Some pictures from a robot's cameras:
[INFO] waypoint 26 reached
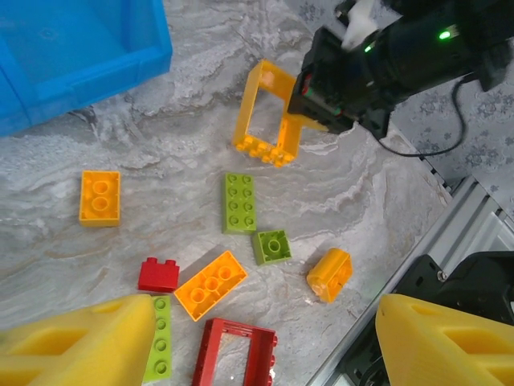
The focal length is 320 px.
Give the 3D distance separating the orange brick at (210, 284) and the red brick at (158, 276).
About 4.9 cm.

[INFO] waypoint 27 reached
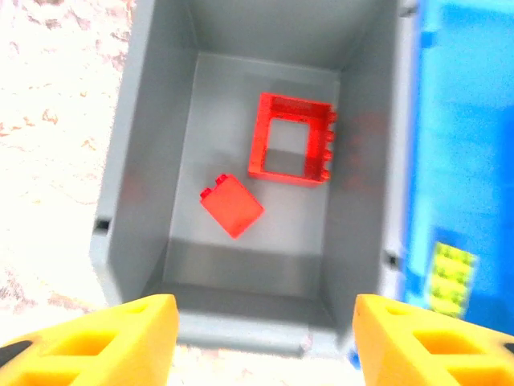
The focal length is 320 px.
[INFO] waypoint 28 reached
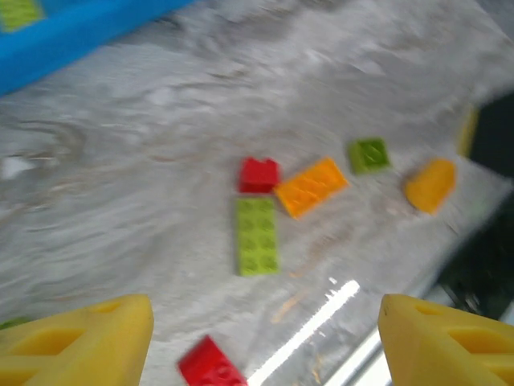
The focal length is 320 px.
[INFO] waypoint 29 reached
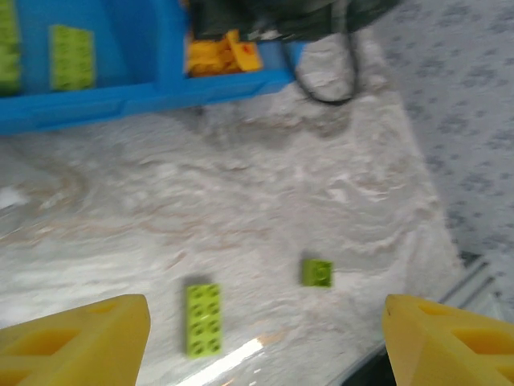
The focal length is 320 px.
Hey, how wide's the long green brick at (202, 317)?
roughly 3.4 cm

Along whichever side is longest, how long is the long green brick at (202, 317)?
6.4 cm, roughly.

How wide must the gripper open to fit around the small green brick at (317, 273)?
Around 3.5 cm, I'd say.

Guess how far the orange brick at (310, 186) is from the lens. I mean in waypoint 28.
Looks like 28.2 cm.

